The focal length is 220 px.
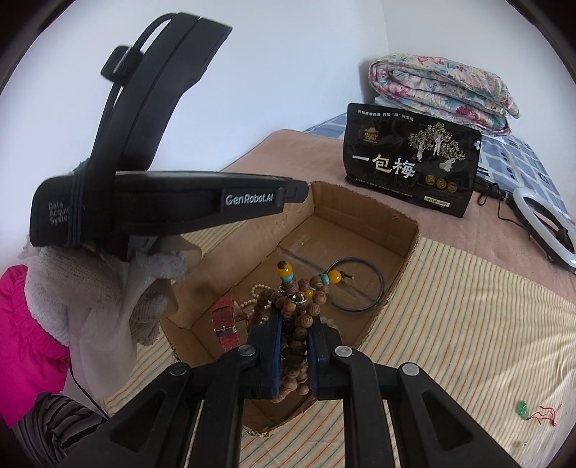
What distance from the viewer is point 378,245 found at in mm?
275

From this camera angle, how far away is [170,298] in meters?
0.11

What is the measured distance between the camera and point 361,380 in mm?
60

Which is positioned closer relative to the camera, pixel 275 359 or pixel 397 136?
pixel 275 359

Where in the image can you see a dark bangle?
(356, 288)

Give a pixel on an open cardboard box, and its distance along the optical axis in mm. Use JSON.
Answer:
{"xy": [409, 234], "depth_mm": 229}

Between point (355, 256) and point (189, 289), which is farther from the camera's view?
point (355, 256)

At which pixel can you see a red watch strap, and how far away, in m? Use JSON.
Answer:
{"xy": [224, 320], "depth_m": 0.176}

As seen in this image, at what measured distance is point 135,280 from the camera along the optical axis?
84 mm

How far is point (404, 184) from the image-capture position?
323 mm

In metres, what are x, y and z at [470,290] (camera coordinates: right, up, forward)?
(0.228, -0.050, 0.207)

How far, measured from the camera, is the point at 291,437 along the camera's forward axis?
150 millimetres

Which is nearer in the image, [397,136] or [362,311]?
[362,311]

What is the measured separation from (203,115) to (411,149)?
1.424 ft

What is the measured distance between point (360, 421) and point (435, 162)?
36.5cm

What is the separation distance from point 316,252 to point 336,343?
20.1 centimetres

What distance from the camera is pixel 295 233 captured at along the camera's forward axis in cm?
31.0

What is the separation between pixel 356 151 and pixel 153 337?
379 millimetres

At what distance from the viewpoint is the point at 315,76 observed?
1.950ft

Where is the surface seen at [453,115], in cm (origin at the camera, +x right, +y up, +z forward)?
(74.1, 60.9, 64.9)
